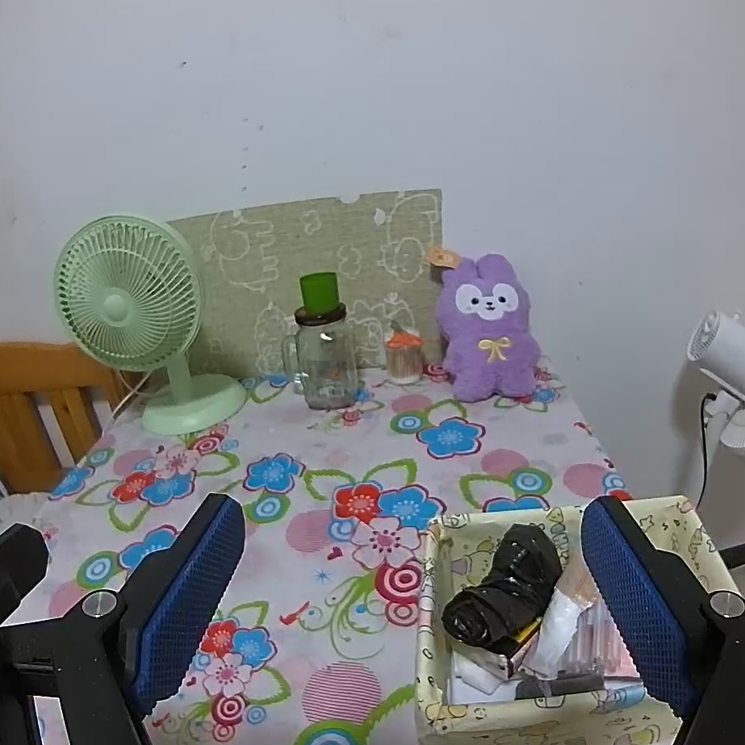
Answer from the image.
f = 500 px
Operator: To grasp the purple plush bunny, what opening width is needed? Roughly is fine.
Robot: Around 12 centimetres, I'd say.
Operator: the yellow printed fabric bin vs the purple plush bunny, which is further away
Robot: The purple plush bunny is further away.
